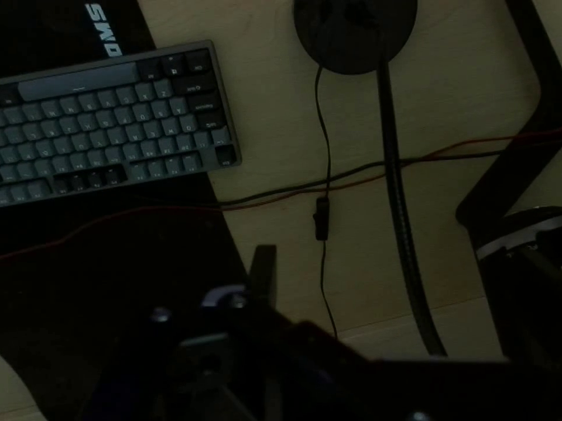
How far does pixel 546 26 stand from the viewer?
0.437 metres

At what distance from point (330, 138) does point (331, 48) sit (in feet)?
0.340

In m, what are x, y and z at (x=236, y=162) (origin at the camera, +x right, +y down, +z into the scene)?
(-0.049, -0.053, 0.486)

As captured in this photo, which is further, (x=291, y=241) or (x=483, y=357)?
(x=483, y=357)

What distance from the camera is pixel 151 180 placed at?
52.7 centimetres

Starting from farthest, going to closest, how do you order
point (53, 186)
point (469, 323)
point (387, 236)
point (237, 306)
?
point (469, 323), point (387, 236), point (53, 186), point (237, 306)

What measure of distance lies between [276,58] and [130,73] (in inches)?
5.73

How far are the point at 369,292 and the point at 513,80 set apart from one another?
0.342 m

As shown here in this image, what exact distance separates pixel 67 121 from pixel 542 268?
1.498 feet

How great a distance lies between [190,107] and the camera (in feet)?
1.477

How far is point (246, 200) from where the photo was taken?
543 mm

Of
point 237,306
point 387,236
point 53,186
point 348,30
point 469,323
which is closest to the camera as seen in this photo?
point 237,306

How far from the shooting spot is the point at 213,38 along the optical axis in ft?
1.459

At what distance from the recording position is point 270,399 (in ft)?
0.324

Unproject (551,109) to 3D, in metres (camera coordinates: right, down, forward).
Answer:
(0.310, -0.116, 0.469)

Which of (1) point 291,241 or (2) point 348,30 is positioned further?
(1) point 291,241

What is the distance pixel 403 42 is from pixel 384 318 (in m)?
0.414

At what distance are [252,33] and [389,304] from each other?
1.409 feet

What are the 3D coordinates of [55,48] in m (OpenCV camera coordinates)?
(-0.222, -0.161, 0.447)

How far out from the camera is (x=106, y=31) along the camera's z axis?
1.439 feet

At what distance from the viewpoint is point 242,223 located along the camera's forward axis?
0.563m

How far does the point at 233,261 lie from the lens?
0.595 meters
